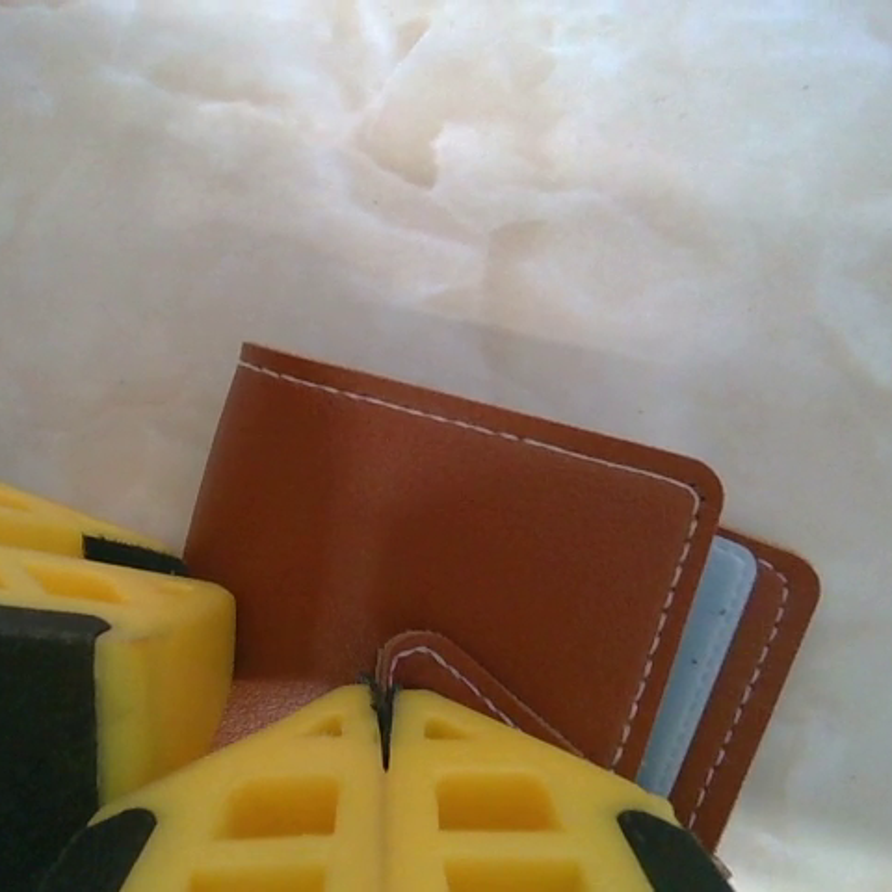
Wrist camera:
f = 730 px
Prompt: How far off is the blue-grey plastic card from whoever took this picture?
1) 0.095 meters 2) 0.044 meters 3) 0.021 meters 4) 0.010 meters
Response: 1)

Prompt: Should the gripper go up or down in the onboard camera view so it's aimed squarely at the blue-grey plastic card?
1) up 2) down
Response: 1)

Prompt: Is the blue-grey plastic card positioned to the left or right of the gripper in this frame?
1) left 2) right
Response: 2)

